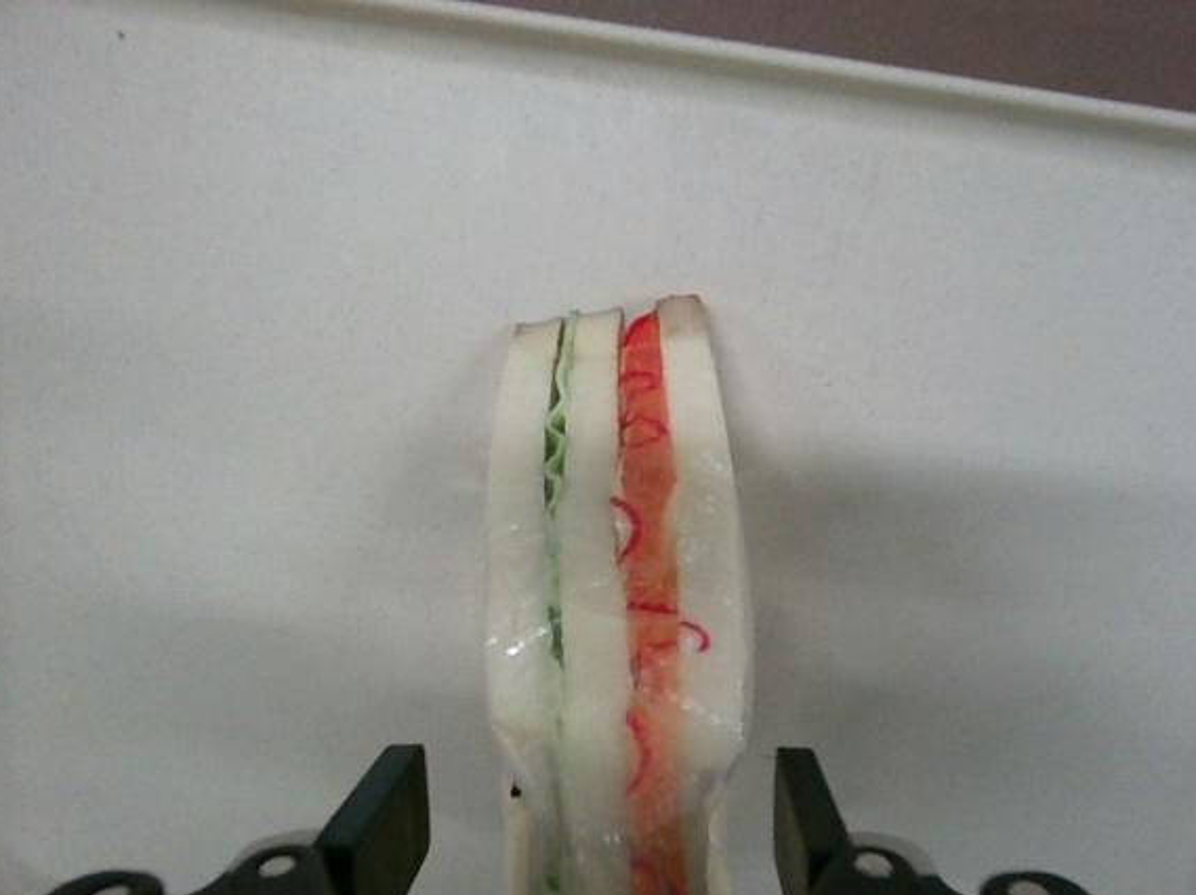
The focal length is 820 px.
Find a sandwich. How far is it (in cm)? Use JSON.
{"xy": [619, 631], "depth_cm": 14.6}
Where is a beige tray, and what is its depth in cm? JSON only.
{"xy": [240, 316], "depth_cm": 20.2}
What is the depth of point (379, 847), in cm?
12.9
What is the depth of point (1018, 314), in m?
0.198
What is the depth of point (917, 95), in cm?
18.7
